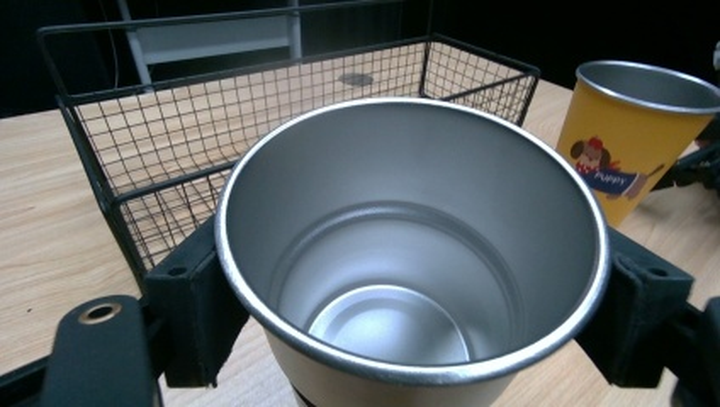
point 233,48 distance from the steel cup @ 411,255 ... 1.846 meters
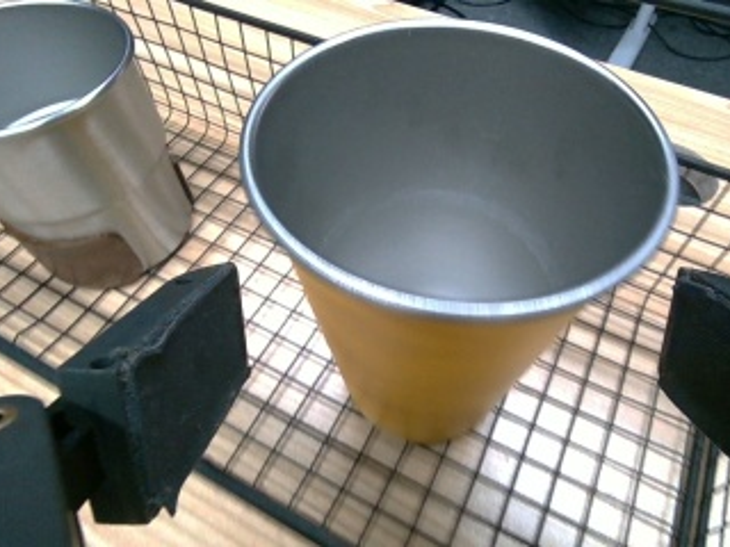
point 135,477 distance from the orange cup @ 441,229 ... 0.112 meters
